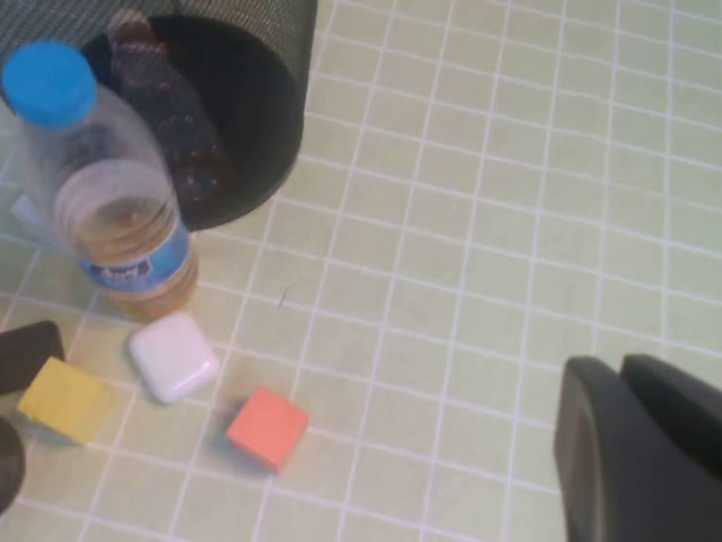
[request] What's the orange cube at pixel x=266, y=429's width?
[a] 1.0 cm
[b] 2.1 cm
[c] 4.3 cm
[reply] [c] 4.3 cm
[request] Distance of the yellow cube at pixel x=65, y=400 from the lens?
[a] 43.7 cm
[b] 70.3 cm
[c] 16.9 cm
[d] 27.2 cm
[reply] [a] 43.7 cm
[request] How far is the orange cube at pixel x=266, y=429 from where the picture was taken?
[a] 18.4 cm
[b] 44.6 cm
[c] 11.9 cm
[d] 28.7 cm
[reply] [b] 44.6 cm
